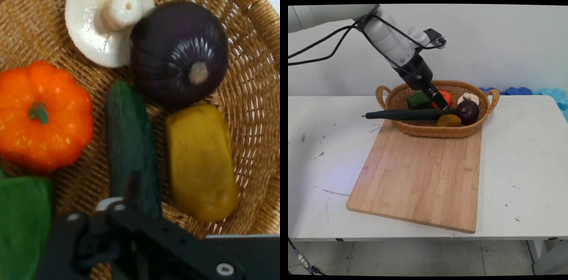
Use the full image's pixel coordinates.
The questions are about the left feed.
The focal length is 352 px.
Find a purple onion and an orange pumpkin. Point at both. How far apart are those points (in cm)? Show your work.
Purple onion: pixel (179, 52), depth ≈ 25.8 cm
Orange pumpkin: pixel (36, 116), depth ≈ 25.1 cm
Offset across the image ≈ 11.2 cm
Depth offset = 25.8 - 25.1 = 0.7 cm
Straight-line distance = √(offset across the image² + depth offset²) = √(11.2² + 0.7²) = 11.2 cm
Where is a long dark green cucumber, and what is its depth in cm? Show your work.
Position in the image: (129, 133)
Edge pixels: (107, 151), (154, 148)
Apparent span = √((154 - 107)² + (151 - 148)²) = 47 px
True span ≈ 3.8 cm
Depth = focal length · true span / apparent span = 352 · 3.8 / 47 = 28.5 cm
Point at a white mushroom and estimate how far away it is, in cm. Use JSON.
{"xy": [98, 34], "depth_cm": 29.3}
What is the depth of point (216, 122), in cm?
28.0
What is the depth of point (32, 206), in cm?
23.5
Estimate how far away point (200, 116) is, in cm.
27.9
